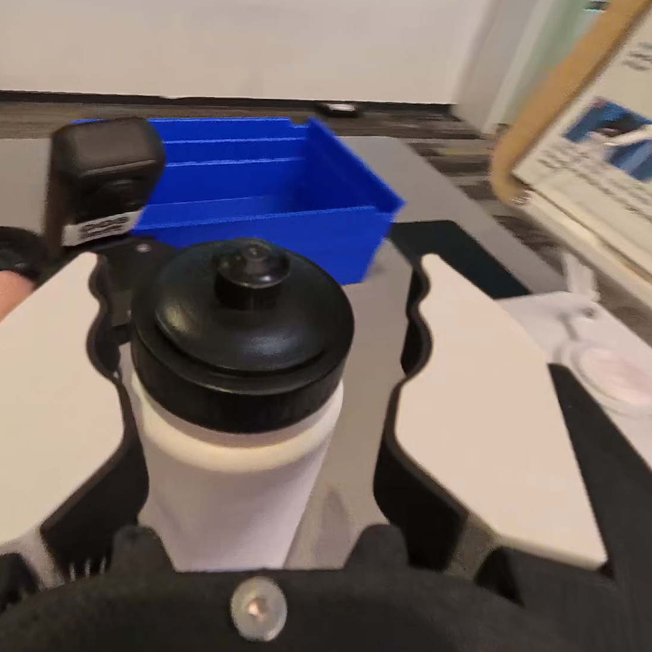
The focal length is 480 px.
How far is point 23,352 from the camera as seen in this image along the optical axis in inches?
3.32

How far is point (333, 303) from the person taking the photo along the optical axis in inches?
5.77

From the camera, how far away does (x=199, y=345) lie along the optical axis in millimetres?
122

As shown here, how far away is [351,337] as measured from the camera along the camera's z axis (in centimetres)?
14.5

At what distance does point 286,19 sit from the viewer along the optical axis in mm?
2611

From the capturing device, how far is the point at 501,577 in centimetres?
6.7

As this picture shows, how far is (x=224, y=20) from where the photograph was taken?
97.15 inches

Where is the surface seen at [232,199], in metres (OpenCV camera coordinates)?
(-0.123, -0.165, 0.578)

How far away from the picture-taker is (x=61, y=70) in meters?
2.289

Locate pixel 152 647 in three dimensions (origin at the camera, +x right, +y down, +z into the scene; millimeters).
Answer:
(-18, 31, 49)

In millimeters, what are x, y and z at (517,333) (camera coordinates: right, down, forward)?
(37, 0, 102)

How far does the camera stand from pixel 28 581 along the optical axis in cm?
6.0
